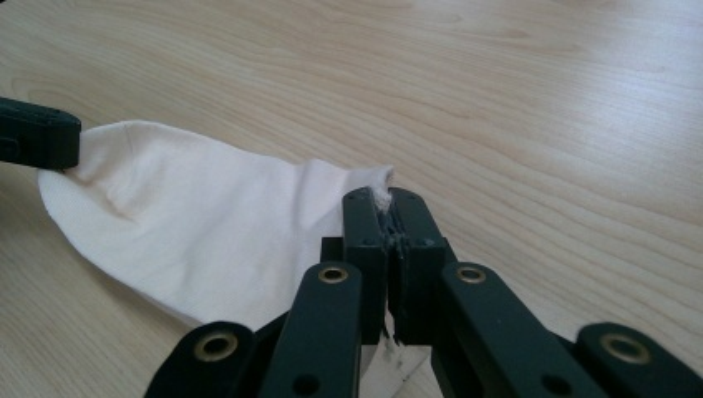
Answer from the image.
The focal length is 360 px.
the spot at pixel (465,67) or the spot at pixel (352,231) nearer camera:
the spot at pixel (352,231)
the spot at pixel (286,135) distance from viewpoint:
0.221m
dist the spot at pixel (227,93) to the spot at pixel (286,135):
0.063m
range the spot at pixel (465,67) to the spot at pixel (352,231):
0.196m
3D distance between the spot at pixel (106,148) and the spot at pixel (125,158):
0.009m
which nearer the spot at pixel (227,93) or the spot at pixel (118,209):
the spot at pixel (118,209)
